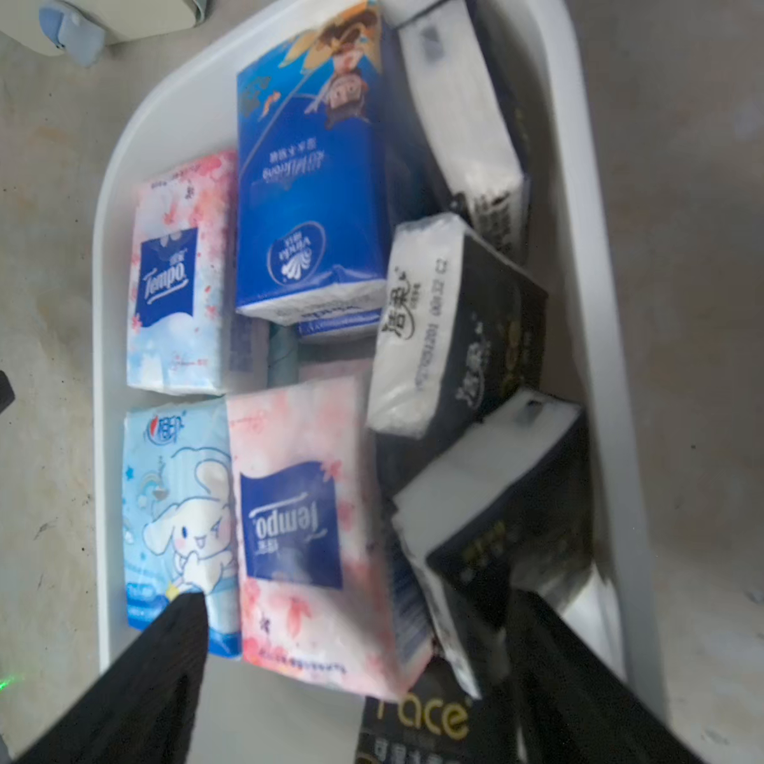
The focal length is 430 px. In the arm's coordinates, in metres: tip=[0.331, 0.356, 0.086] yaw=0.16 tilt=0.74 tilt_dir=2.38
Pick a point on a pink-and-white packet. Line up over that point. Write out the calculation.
Pink-and-white packet: at (302, 523)
Spot straight below the gripper: (356, 605)
Offset right in the image ~ -0.014 m
Offset up in the image ~ 0.018 m
Image right, in the arm's axes = (cos(yaw), sin(yaw)) = (cos(0.16), sin(0.16)) = (0.987, 0.159)
Image up, in the arm's axes = (-sin(yaw), cos(yaw)) = (-0.159, 0.987)
Move = offset right * image right + offset up * image up = -0.014 * (0.987, 0.159) + 0.018 * (-0.159, 0.987) = (-0.017, 0.016) m
Goal = tip + move = (0.331, 0.356) + (-0.017, 0.016) = (0.314, 0.372) m
Length of the move = sqrt((-0.017)**2 + 0.016**2) = 0.023 m
Lined up to begin with (within 0.02 m)? 0.023 >= 0.02, so no
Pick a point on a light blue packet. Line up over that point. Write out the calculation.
Light blue packet: at (170, 516)
Spot straight below the gripper: (356, 605)
Offset right in the image ~ -0.064 m
Offset up in the image ~ 0.013 m
Image right, in the arm's axes = (cos(yaw), sin(yaw)) = (cos(0.16), sin(0.16)) = (0.987, 0.159)
Image up, in the arm's axes = (-sin(yaw), cos(yaw)) = (-0.159, 0.987)
Move = offset right * image right + offset up * image up = -0.064 * (0.987, 0.159) + 0.013 * (-0.159, 0.987) = (-0.065, 0.003) m
Goal = tip + move = (0.331, 0.356) + (-0.065, 0.003) = (0.266, 0.359) m
Length of the move = sqrt((-0.065)**2 + 0.003**2) = 0.065 m
Lined up to begin with (within 0.02 m)? 0.065 >= 0.02, so no
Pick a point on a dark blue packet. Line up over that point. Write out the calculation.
Dark blue packet: at (307, 198)
Spot straight below the gripper: (356, 605)
Offset right in the image ~ -0.012 m
Offset up in the image ~ 0.096 m
Image right, in the arm's axes = (cos(yaw), sin(yaw)) = (cos(0.16), sin(0.16)) = (0.987, 0.159)
Image up, in the arm's axes = (-sin(yaw), cos(yaw)) = (-0.159, 0.987)
Move = offset right * image right + offset up * image up = -0.012 * (0.987, 0.159) + 0.096 * (-0.159, 0.987) = (-0.027, 0.093) m
Goal = tip + move = (0.331, 0.356) + (-0.027, 0.093) = (0.304, 0.449) m
Length of the move = sqrt((-0.027)**2 + 0.093**2) = 0.097 m
Lined up to begin with (within 0.02 m)? 0.097 >= 0.02, so no
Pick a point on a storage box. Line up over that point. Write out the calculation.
Storage box: at (111, 332)
Spot straight below the gripper: (356, 605)
Offset right in the image ~ -0.095 m
Offset up in the image ~ 0.070 m
Image right, in the arm's axes = (cos(yaw), sin(yaw)) = (cos(0.16), sin(0.16)) = (0.987, 0.159)
Image up, in the arm's axes = (-sin(yaw), cos(yaw)) = (-0.159, 0.987)
Move = offset right * image right + offset up * image up = -0.095 * (0.987, 0.159) + 0.070 * (-0.159, 0.987) = (-0.105, 0.054) m
Goal = tip + move = (0.331, 0.356) + (-0.105, 0.054) = (0.226, 0.410) m
Length of the move = sqrt((-0.105)**2 + 0.054**2) = 0.118 m
Lined up to begin with (within 0.02 m)? 0.118 >= 0.02, so no
